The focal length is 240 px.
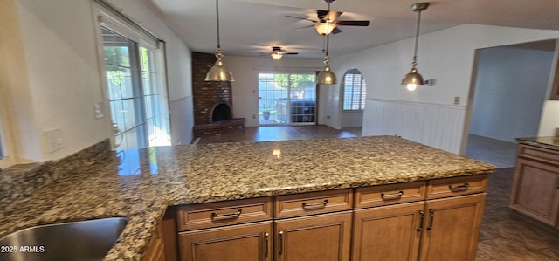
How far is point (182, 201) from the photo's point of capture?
1143mm

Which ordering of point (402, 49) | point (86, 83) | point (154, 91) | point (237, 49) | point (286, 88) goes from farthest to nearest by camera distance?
point (286, 88)
point (237, 49)
point (402, 49)
point (154, 91)
point (86, 83)

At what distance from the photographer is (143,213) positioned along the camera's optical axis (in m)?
1.00

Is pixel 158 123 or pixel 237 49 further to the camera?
pixel 237 49

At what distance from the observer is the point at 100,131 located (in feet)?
5.76

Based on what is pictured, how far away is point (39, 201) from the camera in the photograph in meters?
1.08

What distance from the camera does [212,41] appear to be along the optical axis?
5.27 m

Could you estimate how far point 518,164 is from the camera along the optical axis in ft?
8.24

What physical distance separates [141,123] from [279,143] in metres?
1.76

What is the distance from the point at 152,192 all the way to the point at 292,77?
7673 mm

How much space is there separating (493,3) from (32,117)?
9.79 ft

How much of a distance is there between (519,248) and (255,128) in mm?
6631

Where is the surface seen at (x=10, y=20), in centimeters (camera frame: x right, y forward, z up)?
(-120, 107, 49)

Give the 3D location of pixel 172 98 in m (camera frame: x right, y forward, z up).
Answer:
(-1.79, 4.04, 0.54)

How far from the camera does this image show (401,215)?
59.4 inches

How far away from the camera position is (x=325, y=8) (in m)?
2.02

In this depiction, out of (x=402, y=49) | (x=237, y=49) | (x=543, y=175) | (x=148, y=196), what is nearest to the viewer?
(x=148, y=196)

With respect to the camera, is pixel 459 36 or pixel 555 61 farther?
pixel 459 36

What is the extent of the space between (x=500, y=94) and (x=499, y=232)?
5743mm

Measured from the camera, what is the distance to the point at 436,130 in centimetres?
420

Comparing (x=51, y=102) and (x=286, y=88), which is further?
(x=286, y=88)

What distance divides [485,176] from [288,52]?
5.59m

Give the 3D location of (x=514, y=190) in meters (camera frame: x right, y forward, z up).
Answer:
(2.50, 2.57, -0.64)
